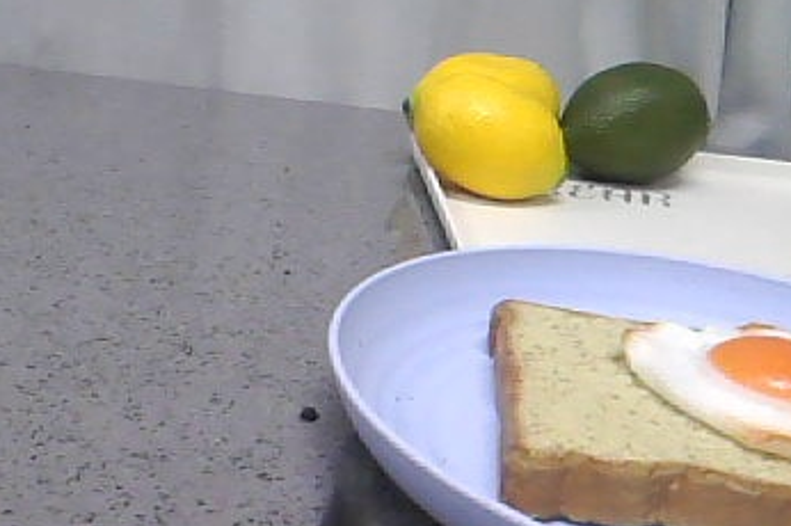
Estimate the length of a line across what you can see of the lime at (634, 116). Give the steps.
Actual span ≈ 6.6 cm
Edges: (622, 64), (651, 181)
Apparent span = √((651 − 622)² + (181 − 64)²) = 121 px
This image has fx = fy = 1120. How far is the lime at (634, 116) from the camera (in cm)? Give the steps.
Distance from the camera = focal length × actual span / apparent span = 1120 × 6.6 / 121 = 61.1 cm
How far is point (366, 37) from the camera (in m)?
0.75
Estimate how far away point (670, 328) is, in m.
0.35
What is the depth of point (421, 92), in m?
0.59
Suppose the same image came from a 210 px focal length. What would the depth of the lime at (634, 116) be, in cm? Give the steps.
Distance from the camera = focal length × actual span / apparent span = 210 × 6.6 / 121 = 11.5 cm
